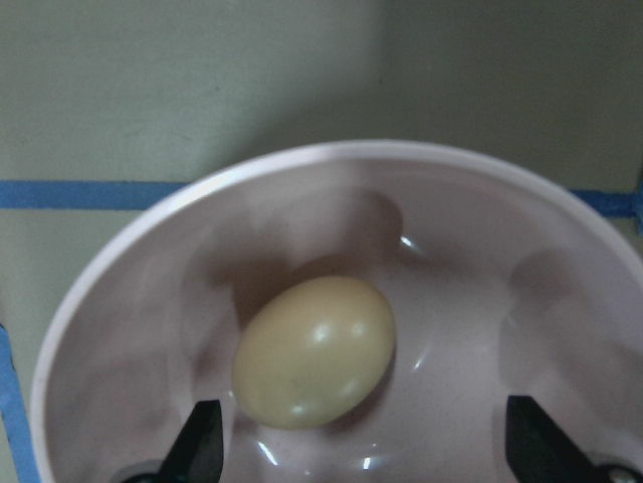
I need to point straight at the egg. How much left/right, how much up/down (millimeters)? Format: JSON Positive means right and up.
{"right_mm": -15, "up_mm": 28}
